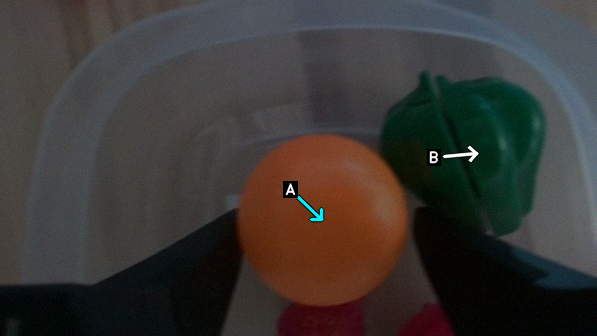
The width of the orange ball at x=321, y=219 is 48 mm.
